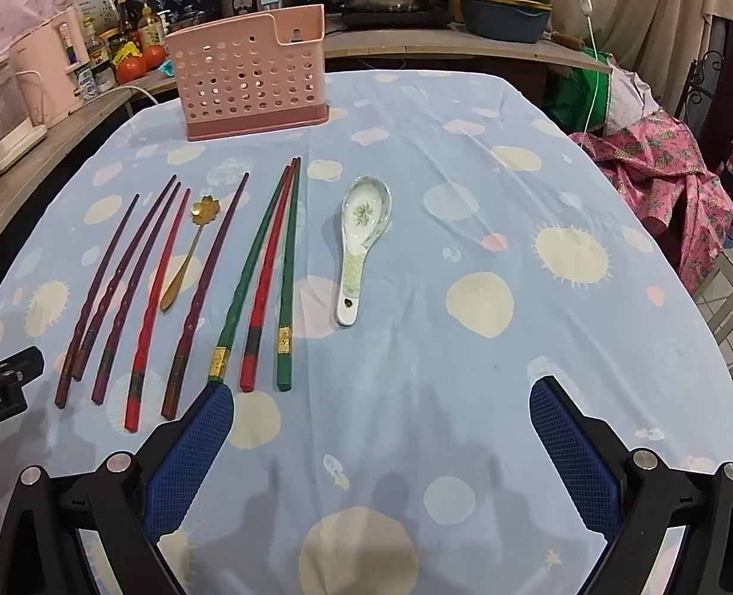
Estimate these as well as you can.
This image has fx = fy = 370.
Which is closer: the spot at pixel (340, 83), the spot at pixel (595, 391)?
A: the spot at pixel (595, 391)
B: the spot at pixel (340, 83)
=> A: the spot at pixel (595, 391)
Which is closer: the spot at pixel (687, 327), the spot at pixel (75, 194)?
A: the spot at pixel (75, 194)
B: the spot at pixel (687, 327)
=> B: the spot at pixel (687, 327)
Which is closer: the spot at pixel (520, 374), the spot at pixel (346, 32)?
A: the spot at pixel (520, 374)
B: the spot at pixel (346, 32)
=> A: the spot at pixel (520, 374)
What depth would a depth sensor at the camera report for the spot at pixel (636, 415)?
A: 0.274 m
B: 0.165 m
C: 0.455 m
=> B: 0.165 m
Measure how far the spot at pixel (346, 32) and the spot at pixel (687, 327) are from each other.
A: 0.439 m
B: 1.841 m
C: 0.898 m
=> C: 0.898 m
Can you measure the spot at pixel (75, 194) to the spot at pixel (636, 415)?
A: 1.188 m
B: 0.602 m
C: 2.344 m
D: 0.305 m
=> B: 0.602 m
